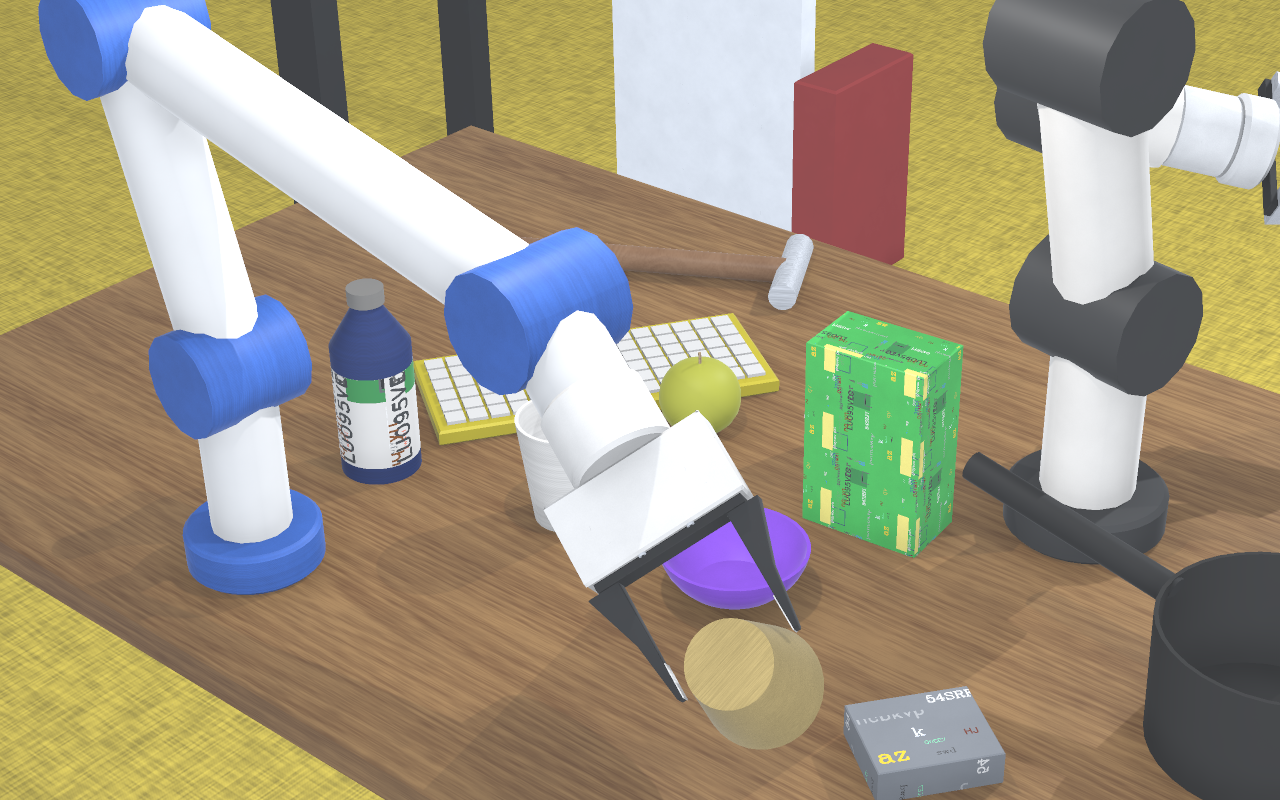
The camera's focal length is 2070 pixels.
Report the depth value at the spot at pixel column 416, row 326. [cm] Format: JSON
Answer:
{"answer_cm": 192}
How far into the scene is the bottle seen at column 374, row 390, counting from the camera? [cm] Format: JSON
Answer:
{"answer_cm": 165}
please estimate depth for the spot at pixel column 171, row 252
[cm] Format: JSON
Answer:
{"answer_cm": 146}
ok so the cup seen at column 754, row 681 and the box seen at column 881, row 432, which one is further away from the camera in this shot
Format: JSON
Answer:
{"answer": "box"}
